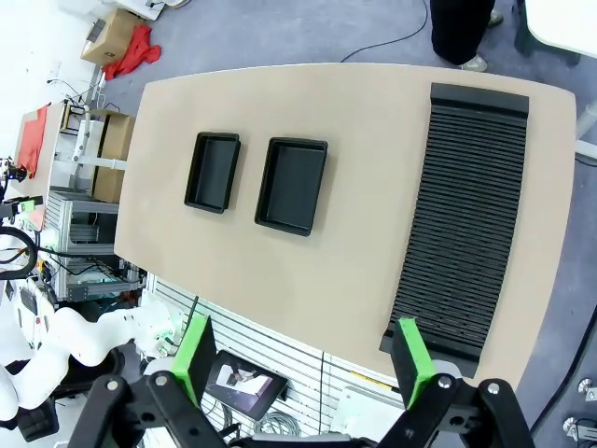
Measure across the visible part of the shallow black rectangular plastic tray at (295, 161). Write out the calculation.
True size ≈ 19.0 cm
Edge pixels: (282, 229), (299, 139)
Apparent size = √((299 − 282)² + (229 − 139)²) = 92 px
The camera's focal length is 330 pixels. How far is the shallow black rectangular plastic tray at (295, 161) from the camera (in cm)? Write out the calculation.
Depth = focal length × true size ÷ apparent size = 330 × 19.0 ÷ 92 = 68.2 cm
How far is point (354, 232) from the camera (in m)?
0.63
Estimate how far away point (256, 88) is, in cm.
75.2
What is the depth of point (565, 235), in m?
1.09
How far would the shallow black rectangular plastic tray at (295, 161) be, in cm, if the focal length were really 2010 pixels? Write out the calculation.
Depth = focal length × true size ÷ apparent size = 2010 × 19.0 ÷ 92 = 415.1 cm
